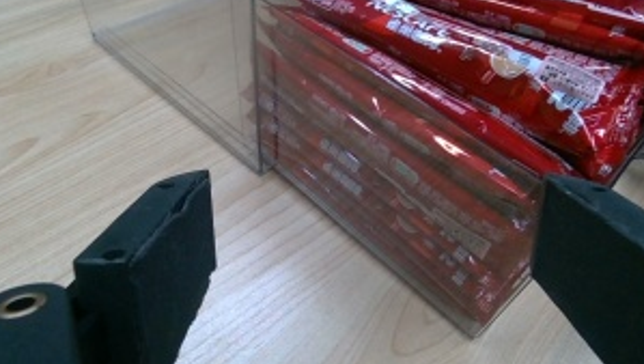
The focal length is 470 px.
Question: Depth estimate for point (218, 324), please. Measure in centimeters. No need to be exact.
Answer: Somewhere near 20 cm.

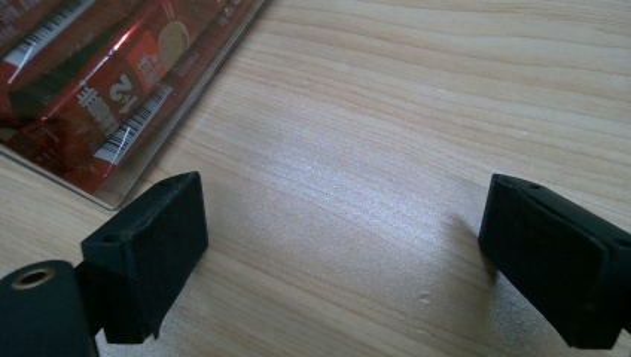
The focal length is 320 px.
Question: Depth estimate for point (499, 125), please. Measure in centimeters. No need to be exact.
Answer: Somewhere near 12 cm.

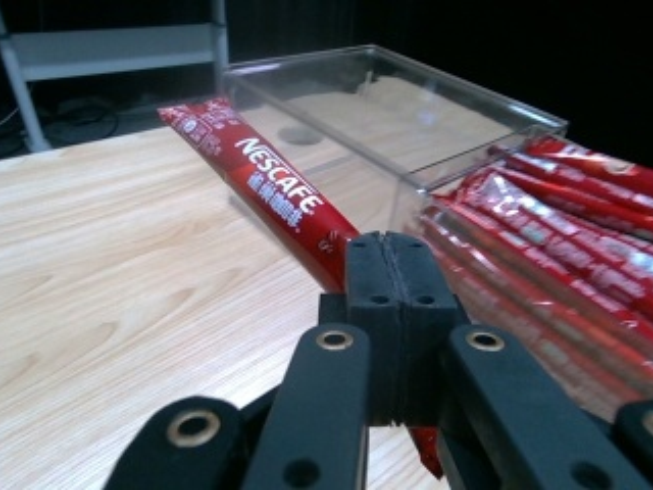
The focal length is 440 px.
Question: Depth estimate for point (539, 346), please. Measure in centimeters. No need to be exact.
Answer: Somewhere near 20 cm.

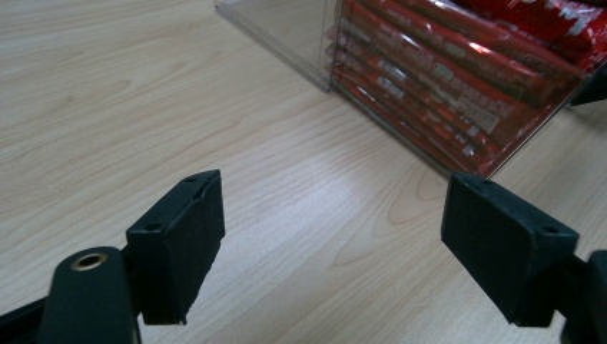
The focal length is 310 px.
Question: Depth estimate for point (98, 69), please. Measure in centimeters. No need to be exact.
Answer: Somewhere near 26 cm.

